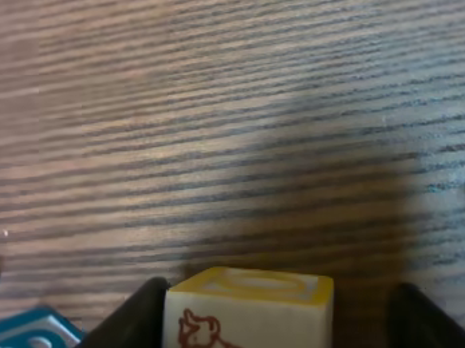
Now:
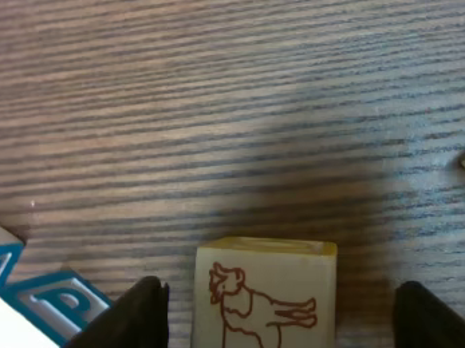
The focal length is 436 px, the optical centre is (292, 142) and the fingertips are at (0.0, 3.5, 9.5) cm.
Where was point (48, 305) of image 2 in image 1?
out of view
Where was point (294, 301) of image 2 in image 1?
out of view
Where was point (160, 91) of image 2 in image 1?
[141, 105]
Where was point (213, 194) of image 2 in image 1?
[201, 219]
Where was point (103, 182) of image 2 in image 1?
[82, 208]
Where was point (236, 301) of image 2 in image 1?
out of view
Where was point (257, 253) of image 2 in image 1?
[235, 300]
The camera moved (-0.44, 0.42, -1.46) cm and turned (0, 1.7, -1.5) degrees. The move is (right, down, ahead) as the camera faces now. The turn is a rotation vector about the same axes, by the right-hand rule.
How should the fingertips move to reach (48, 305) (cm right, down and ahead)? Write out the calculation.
Same point in image 1: out of view, so can't triangulate
Depth ≈ 10.5 cm
Right of the camera = (x − centre x) × depth ÷ focal length = (48 − 292) × 10.5 ÷ 436 = -5.9 cm
Down from the camera = (y − centre y) × depth ÷ focal length = (305 − 142) × 10.5 ÷ 436 = 3.9 cm
From the fingertips = (right, down, depth) − fingertips = (-5.9, 3.9, 10.5) − (0.0, 3.5, 9.5) = (-5.9, 0.4, 1.0) cm
Between the fingers? no
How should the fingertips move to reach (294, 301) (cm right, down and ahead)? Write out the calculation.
Same point in image 1: out of view, so can't triangulate
Depth ≈ 8.3 cm
Right of the camera = (x − centre x) × depth ÷ focal length = (294 − 292) × 8.3 ÷ 436 = 0.0 cm
Down from the camera = (y − centre y) × depth ÷ focal length = (301 − 142) × 8.3 ÷ 436 = 3.0 cm
From the fingertips = (right, down, depth) − fingertips = (0.0, 3.0, 8.3) − (0.0, 3.5, 9.5) = (0.0, -0.5, -1.2) cm
Between the fingers? yes
